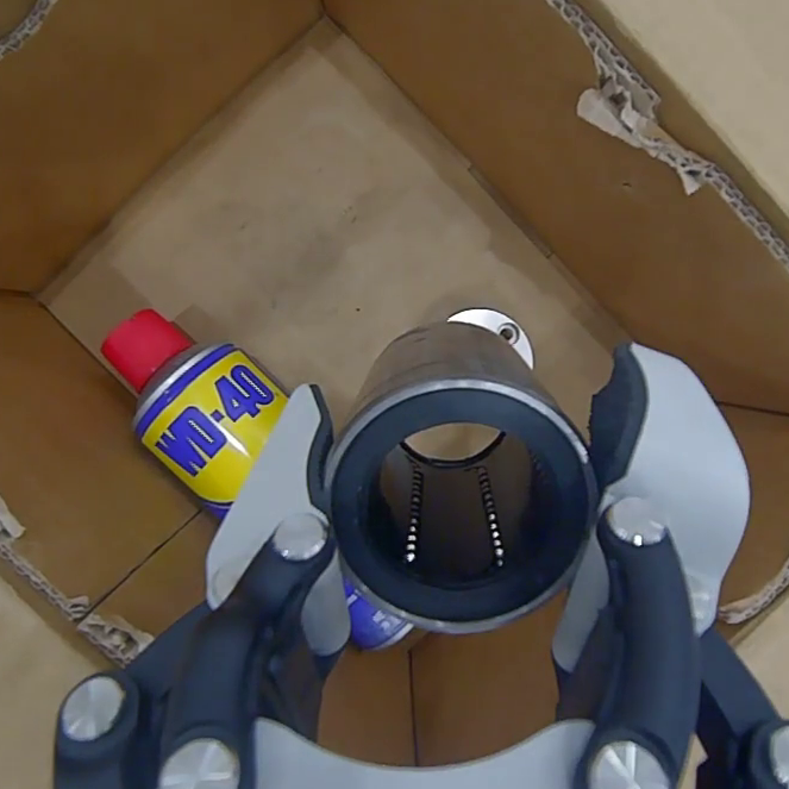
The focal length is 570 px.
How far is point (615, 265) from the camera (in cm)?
26.0
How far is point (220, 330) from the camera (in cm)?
30.9
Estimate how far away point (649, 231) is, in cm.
21.4
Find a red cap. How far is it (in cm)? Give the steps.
Location: (144, 342)
Edges: (116, 369), (169, 321)
Apparent span = √((169 − 116)² + (369 − 321)²) = 72 px
Real span ≈ 3.2 cm
Distance = focal length × real span / apparent span = 570 × 3.2 / 72 = 25.3 cm
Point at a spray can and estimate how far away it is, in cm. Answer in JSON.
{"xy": [207, 407], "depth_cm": 25.0}
